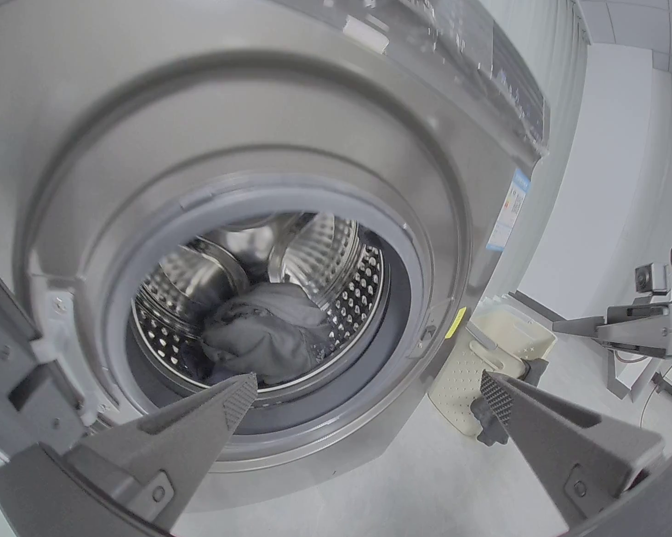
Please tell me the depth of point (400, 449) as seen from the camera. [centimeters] 57.0 centimeters
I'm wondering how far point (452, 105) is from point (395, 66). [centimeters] 6.2 centimeters
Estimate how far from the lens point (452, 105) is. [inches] 5.9 inches
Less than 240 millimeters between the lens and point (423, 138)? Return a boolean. true
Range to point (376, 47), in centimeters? 11.0 centimeters
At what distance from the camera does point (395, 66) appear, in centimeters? 12.1 centimeters
